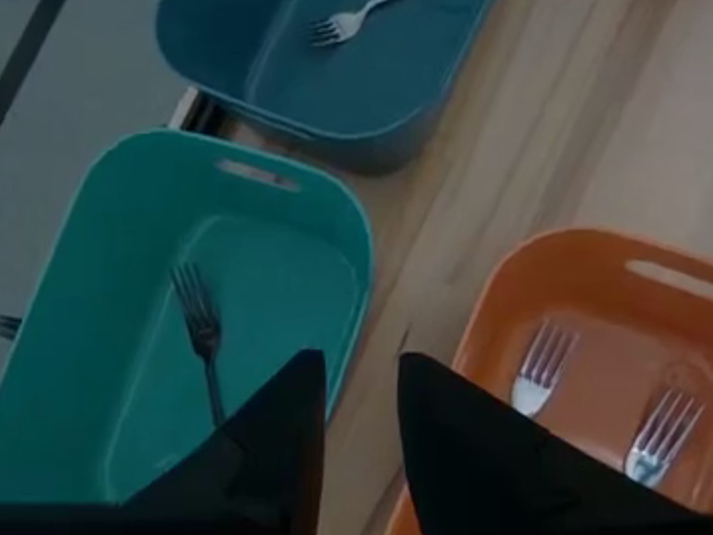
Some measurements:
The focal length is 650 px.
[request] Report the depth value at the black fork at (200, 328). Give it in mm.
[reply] Around 470 mm.
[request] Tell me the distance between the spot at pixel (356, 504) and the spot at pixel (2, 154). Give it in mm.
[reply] Around 1468 mm.
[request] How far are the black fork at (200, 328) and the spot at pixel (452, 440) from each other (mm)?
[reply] Around 412 mm.
